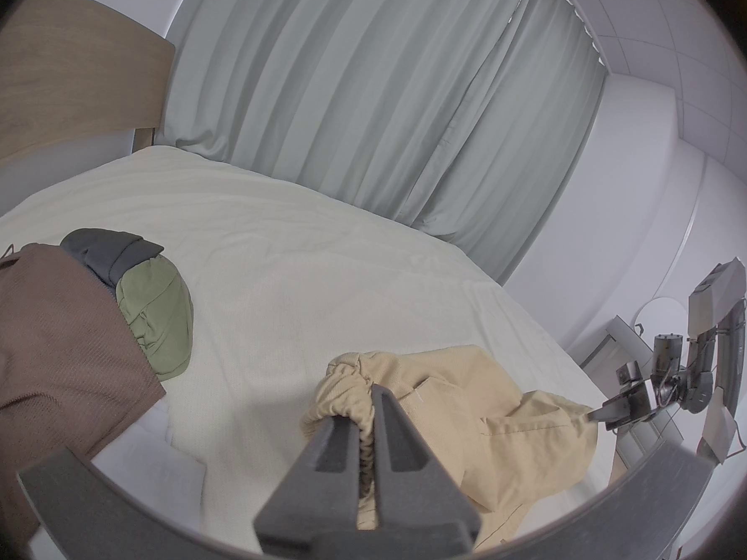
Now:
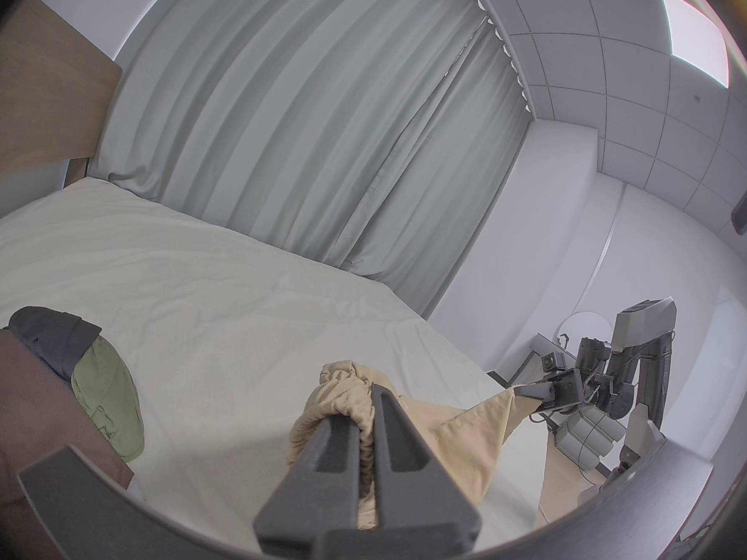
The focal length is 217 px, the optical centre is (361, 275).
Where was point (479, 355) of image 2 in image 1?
[555, 330]
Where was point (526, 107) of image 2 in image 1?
[600, 60]
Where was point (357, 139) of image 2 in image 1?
[424, 89]
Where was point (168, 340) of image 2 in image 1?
[234, 265]
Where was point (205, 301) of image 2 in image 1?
[276, 237]
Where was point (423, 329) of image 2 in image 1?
[499, 293]
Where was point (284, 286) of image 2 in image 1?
[357, 234]
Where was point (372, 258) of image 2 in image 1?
[445, 218]
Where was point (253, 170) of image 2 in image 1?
[319, 126]
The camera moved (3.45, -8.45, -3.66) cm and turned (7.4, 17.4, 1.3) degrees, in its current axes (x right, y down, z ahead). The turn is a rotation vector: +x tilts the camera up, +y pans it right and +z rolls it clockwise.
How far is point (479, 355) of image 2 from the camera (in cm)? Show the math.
In image 1: (555, 330)
Lens distortion: too large to triangulate
Estimated depth ≈ 193.9 cm
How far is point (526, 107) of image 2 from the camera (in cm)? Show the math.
In image 1: (600, 60)
Lens distortion: too large to triangulate
Estimated depth ≈ 166.4 cm
